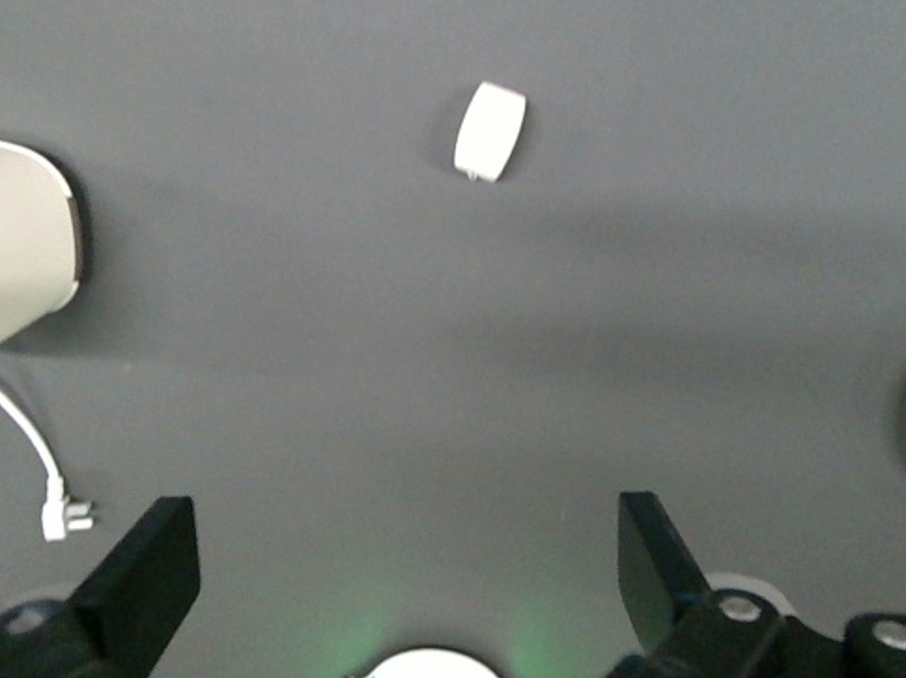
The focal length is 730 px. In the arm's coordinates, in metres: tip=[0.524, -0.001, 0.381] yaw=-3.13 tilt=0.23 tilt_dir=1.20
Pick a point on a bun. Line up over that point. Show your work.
Bun: at (488, 129)
Spot straight below the gripper: (487, 193)
Gap right in the picture ≈ 0.004 m
Gap up in the picture ≈ 0.050 m
Picture right, in the arm's axes = (cos(yaw), sin(yaw)) = (cos(-3.13), sin(-3.13)) = (-1.000, -0.012)
Picture up, in the arm's axes = (-sin(yaw), cos(yaw)) = (0.012, -1.000)
Move = gap right · picture right + gap up · picture up = 0.004 · (-1.000, -0.012) + 0.050 · (0.012, -1.000) = (-0.003, -0.050) m
Target = tip + move = (0.524, -0.001) + (-0.003, -0.050) = (0.521, -0.051) m
Length of the move = √((-0.003)² + (-0.050)²) = 0.050 m
Lined up already (within 0.02 m)? 0.050 ≥ 0.02, so no
